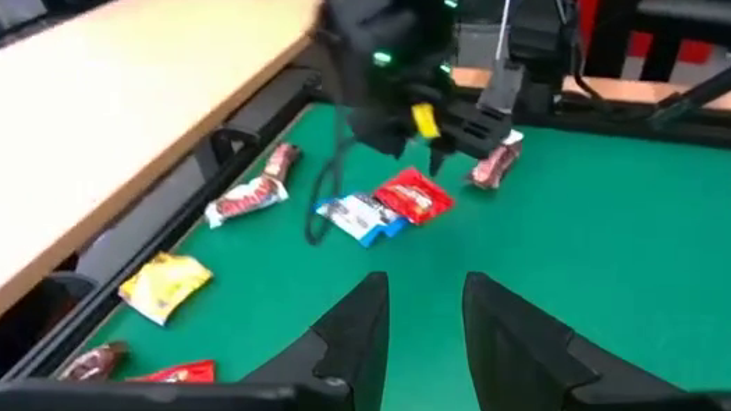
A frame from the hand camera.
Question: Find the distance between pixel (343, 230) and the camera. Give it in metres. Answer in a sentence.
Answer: Measured from the camera, pixel (343, 230) is 0.507 metres away.

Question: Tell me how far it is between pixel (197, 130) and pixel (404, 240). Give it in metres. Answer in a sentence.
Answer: The segment joining pixel (197, 130) and pixel (404, 240) has a length of 0.410 metres.

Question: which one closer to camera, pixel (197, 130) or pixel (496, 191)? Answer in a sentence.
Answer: The nearer to the camera, of pixel (197, 130) and pixel (496, 191), is pixel (496, 191).

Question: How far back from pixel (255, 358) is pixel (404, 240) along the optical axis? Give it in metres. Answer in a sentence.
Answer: How much farther pixel (404, 240) is than pixel (255, 358) from the camera: 0.095 metres.

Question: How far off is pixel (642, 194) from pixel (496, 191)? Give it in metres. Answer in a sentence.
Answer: The distance of pixel (496, 191) from pixel (642, 194) is about 0.161 metres.

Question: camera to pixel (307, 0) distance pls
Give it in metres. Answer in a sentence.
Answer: Relative to the camera, pixel (307, 0) sits at a depth of 1.160 metres.

